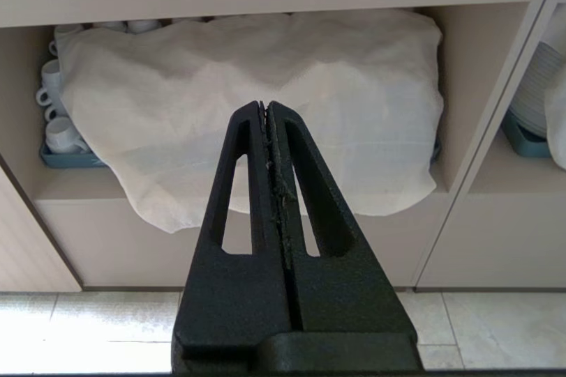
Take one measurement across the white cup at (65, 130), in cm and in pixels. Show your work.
True span ≈ 7.3 cm
Opposite edges: (65, 117), (67, 153)
Apparent span = √((67 - 65)² + (153 - 117)²) = 36 px
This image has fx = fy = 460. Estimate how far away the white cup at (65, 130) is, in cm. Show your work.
Depth = focal length × true span / apparent span = 460 × 7.3 / 36 = 93.3 cm
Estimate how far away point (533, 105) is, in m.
0.850
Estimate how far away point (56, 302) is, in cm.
117.5
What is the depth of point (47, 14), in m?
0.599
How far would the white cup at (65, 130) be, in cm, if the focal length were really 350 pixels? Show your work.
Depth = focal length × true span / apparent span = 350 × 7.3 / 36 = 71.0 cm
